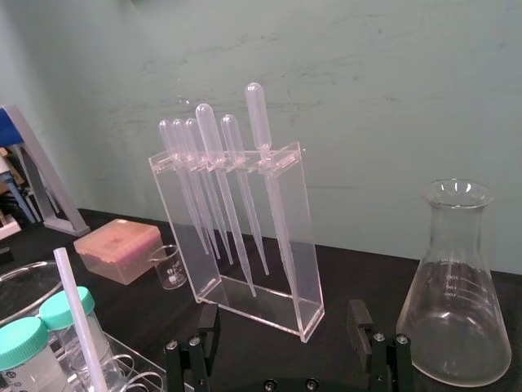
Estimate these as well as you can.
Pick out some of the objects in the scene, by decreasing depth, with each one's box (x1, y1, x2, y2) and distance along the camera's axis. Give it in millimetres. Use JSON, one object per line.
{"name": "white pipette stand", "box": [149, 83, 325, 342], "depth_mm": 739}
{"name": "pink plastic box", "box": [74, 219, 162, 285], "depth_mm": 459}
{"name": "small glass beaker", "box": [149, 244, 187, 290], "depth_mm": 423}
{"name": "plastic transfer pipette", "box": [158, 120, 209, 254], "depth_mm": 315}
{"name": "round glass dish", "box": [0, 261, 62, 327], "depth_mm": 309}
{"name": "plastic transfer pipette", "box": [173, 119, 220, 259], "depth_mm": 305}
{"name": "plastic transfer pipette", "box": [184, 118, 233, 265], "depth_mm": 293}
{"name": "plastic transfer pipette", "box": [196, 104, 256, 296], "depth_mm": 267}
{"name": "plastic transfer pipette", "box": [221, 114, 269, 275], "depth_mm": 256}
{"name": "clear acrylic pipette rack", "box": [149, 142, 325, 342], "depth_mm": 255}
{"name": "plastic transfer pipette", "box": [246, 82, 295, 291], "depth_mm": 243}
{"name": "glass erlenmeyer flask", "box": [396, 179, 511, 387], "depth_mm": 232}
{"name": "tube with teal cap", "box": [39, 287, 124, 391], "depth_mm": 227}
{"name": "tube with teal cap", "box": [0, 317, 73, 392], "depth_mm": 210}
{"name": "white plastic stick", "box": [54, 247, 108, 392], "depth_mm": 192}

